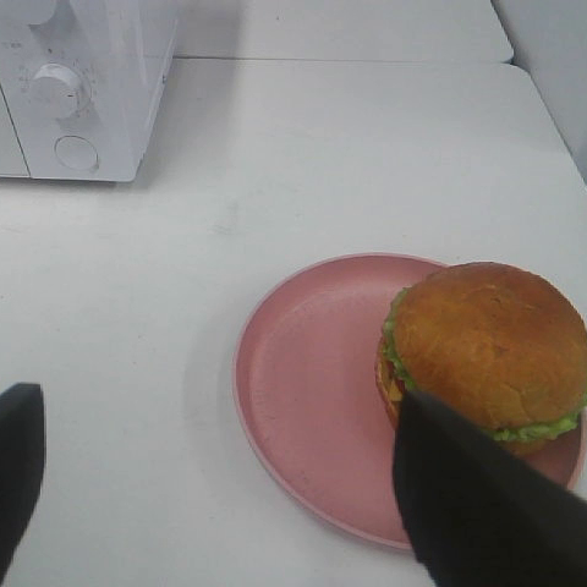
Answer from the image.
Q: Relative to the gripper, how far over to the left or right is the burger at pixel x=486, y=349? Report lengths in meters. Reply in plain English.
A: Taken left-right from the claw, the burger at pixel x=486, y=349 is located 0.126 m right.
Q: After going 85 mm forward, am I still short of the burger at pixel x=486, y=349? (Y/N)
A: Y
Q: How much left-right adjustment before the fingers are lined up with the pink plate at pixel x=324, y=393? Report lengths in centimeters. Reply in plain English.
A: Laterally, the pink plate at pixel x=324, y=393 lies away from the gripper tips by 6.6 cm right.
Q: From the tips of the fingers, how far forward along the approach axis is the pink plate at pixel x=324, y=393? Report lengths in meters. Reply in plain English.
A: The fingertips would draw even with the pink plate at pixel x=324, y=393 after a forward move of 0.227 m.
